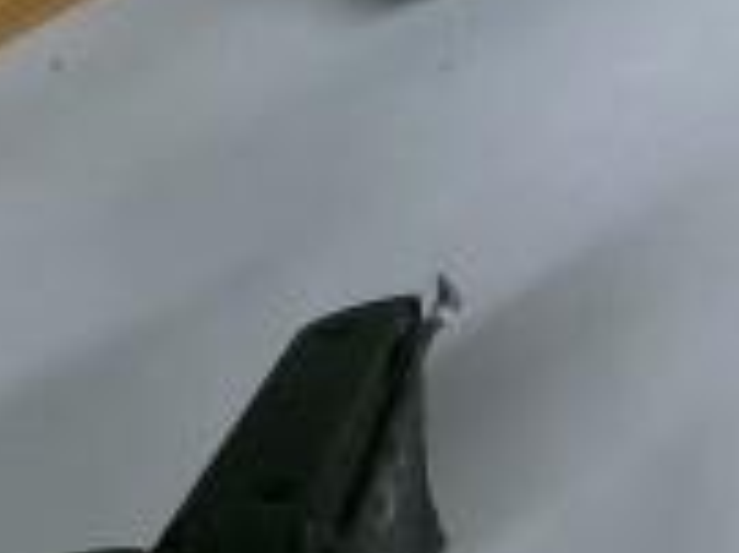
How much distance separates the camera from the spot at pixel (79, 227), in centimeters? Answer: 17.3 cm
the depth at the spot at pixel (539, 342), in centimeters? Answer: 17.1 cm
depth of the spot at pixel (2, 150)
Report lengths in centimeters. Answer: 17.5 cm
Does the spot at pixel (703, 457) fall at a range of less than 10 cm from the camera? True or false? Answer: false
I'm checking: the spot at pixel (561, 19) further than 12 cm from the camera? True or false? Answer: true
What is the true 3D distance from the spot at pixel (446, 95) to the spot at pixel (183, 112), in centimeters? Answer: 3.7 cm
